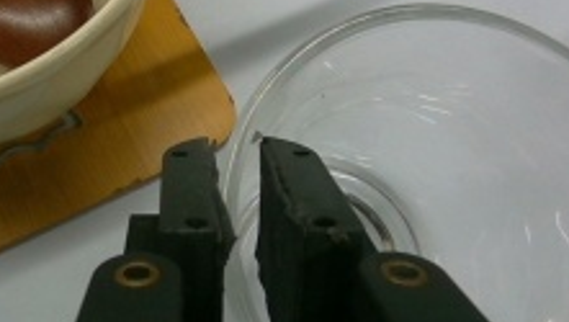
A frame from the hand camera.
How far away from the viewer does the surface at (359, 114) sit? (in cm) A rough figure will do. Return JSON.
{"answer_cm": 18}
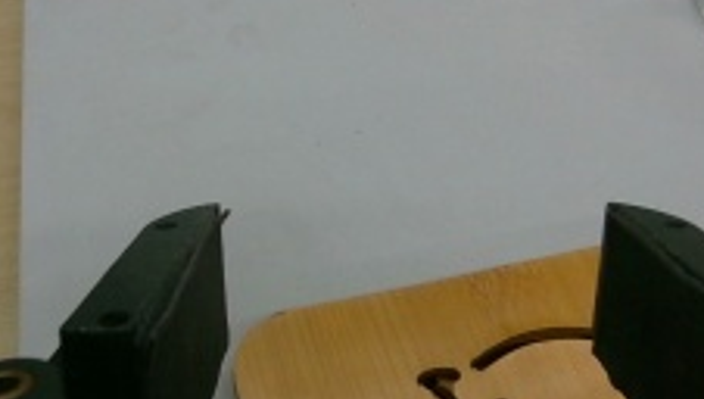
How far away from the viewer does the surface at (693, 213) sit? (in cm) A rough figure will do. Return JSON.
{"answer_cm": 21}
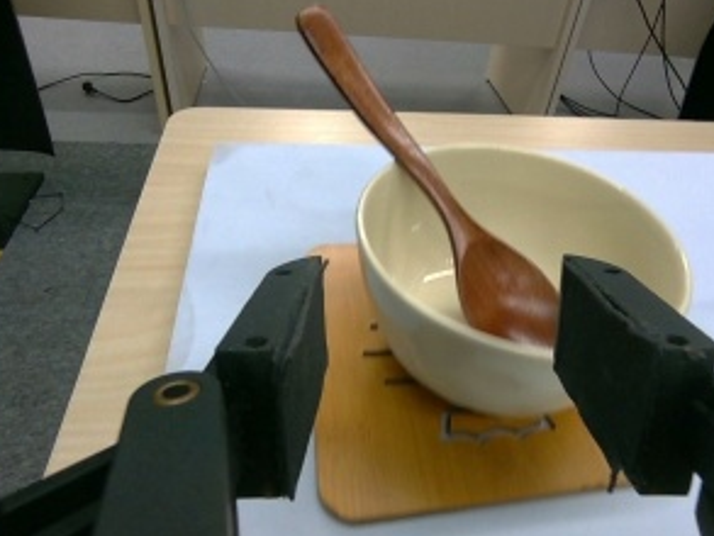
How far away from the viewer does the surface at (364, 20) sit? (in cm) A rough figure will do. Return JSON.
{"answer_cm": 150}
